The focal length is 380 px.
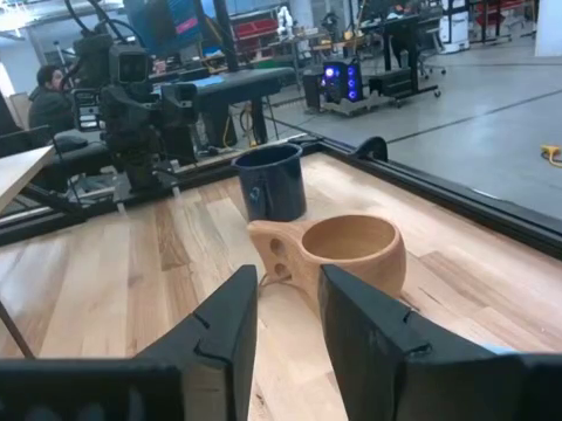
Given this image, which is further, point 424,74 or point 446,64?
point 446,64

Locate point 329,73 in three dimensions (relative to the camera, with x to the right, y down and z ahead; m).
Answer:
(0.629, -1.822, 5.092)

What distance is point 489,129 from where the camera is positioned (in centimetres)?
350.4

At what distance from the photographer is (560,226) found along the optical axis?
393mm

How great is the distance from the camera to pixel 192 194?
71.4 cm

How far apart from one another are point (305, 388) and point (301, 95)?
5960 millimetres

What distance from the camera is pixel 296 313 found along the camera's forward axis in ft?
1.177

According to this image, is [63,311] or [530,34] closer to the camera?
[63,311]

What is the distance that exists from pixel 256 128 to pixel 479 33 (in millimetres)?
5588

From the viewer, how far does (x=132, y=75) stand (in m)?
0.544

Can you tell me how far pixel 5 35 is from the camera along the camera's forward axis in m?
4.115

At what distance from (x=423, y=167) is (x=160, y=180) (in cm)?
264.3

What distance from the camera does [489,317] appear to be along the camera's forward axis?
31.9 centimetres

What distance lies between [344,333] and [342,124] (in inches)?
183.40

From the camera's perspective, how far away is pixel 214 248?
1.652 ft

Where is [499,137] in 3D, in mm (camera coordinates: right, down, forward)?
(1803, -608, 3289)

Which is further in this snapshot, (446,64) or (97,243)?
(446,64)

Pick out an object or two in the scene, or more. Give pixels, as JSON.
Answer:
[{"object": "person", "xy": [50, 95]}, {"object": "wooden cup", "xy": [344, 253]}]
